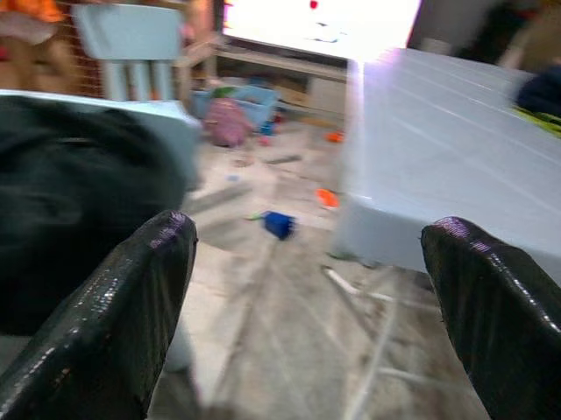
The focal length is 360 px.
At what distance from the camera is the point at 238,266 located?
118.0cm

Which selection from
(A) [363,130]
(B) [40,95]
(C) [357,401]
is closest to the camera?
(A) [363,130]

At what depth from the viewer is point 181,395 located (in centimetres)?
83.8

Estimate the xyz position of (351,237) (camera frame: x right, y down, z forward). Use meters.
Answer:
(0.049, 0.022, 0.249)

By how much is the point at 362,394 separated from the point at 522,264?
90.3 centimetres

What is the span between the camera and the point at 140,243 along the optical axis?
0.250 ft

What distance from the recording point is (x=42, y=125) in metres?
0.444

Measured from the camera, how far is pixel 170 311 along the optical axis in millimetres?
84

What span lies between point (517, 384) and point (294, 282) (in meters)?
1.109

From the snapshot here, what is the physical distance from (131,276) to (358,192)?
0.650 feet

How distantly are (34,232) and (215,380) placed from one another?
28.39 inches

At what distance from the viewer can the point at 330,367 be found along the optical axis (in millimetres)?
933

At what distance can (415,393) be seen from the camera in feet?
2.945

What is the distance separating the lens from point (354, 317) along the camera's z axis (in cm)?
107.1

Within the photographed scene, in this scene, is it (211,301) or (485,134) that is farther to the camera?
(211,301)

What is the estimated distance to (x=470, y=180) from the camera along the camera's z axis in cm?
29.2

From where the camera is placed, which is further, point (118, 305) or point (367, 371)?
point (367, 371)

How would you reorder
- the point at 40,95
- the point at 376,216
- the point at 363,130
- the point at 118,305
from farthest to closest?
the point at 40,95
the point at 363,130
the point at 376,216
the point at 118,305

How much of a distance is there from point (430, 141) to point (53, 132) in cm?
43.7

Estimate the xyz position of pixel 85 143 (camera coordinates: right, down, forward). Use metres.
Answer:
(-0.234, -0.076, 0.422)

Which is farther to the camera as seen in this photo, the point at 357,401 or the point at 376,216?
the point at 357,401

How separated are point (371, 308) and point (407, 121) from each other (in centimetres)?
83.4

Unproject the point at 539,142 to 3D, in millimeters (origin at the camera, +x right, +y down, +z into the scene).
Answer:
(303, -76, 419)
